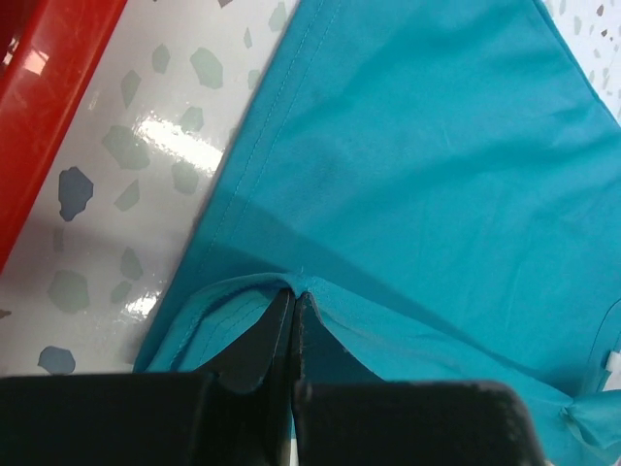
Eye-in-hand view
Operator: How far does the camera sit from the spot at pixel column 59, row 269?
[A] 16 centimetres
[B] 65 centimetres
[C] 8 centimetres
[D] 32 centimetres
Robot: A
Operator: The spot at pixel column 370, row 142 vs the spot at pixel column 604, row 127: is the first one farther from the camera?
[A] No
[B] Yes
Robot: A
Operator: I want to know how far the spot at pixel column 307, row 47 is from the spot at pixel column 370, row 142.
[A] 2 centimetres
[B] 1 centimetre
[C] 4 centimetres
[D] 6 centimetres
Robot: D
Operator: what is distance of the spot at pixel column 195, row 364 to the camera
[A] 10 centimetres
[B] 18 centimetres
[C] 34 centimetres
Robot: B
